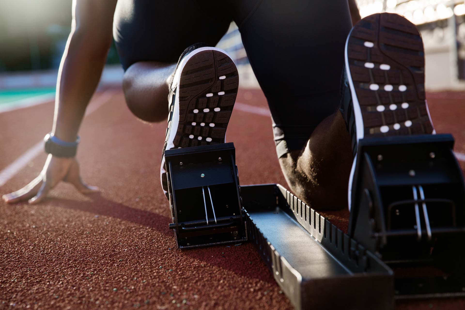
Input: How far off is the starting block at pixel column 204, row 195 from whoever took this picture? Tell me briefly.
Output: Looks like 107.4 cm.
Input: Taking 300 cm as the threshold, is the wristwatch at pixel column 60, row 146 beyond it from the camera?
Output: nope
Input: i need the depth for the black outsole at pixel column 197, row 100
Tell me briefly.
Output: Looks like 110.0 cm.
